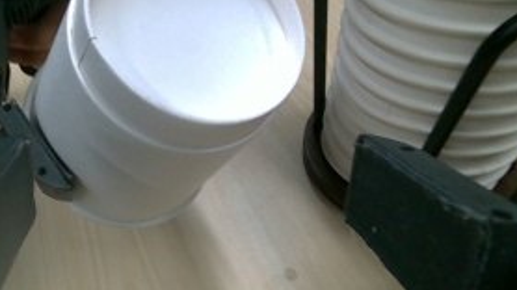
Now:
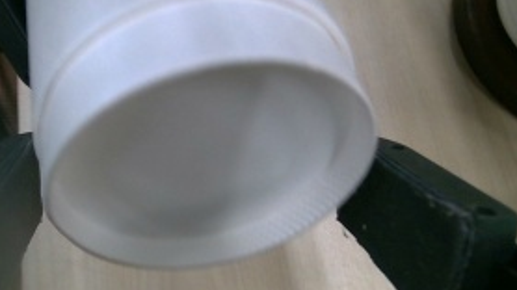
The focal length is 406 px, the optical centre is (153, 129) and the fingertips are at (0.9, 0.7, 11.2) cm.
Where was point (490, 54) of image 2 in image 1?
[334, 188]
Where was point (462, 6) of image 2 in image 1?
[308, 163]
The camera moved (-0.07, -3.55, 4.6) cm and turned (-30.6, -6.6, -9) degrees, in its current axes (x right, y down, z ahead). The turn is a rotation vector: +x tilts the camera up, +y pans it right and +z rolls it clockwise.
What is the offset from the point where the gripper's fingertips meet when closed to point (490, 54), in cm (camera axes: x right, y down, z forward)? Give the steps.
Same point in image 1: (334, 188)
Lens distortion: small
Without the rotation = (334, 188) rotated by (30.6, 6.6, 9) degrees = (411, -4)
Shift in x = 411 - 490 = -79 px
Pixels from centre = 411 - 153 = 258 px
Depth = (focal length × move right - pixels from centre × move ahead) / shift = (406 × (-0.07) - 258 × 4.6) / (-79) = (-28.42 - 1186.8) / (-79) = -1215.22 / (-79) = 15.4 cm
Right of the camera = (x - centre x) × depth / focal length = (490 - 153) × 15.4 / 406 = 12.8 cm
Down from the camera = (y - centre y) × depth / focal length = (54 - 129) × 15.4 / 406 = -2.8 cm
Offset = (right, down, depth) - fingertips = (12.8, -2.8, 15.4) - (0.9, 0.7, 11.2) = (11.9, -3.5, 4.2) cm
Would the fingertips close on that exact spot? no
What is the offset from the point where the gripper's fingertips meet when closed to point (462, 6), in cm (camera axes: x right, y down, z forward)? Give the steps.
Same point in image 1: (308, 163)
Lens distortion: small
Without the rotation = (308, 163) rotated by (30.6, 6.6, 9) degrees = (393, -38)
Shift in x = 393 - 462 = -69 px
Pixels from centre = 393 - 153 = 240 px
Depth = (focal length × move right - pixels from centre × move ahead) / shift = (406 × (-0.07) - 240 × 4.6) / (-69) = (-28.42 - 1104) / (-69) = -1132.42 / (-69) = 16.4 cm
Right of the camera = (x - centre x) × depth / focal length = (462 - 153) × 16.4 / 406 = 12.5 cm
Down from the camera = (y - centre y) × depth / focal length = (6 - 129) × 16.4 / 406 = -5.0 cm
Offset = (right, down, depth) - fingertips = (12.5, -5.0, 16.4) - (0.9, 0.7, 11.2) = (11.6, -5.7, 5.2) cm
Would the fingertips close on that exact spot? no
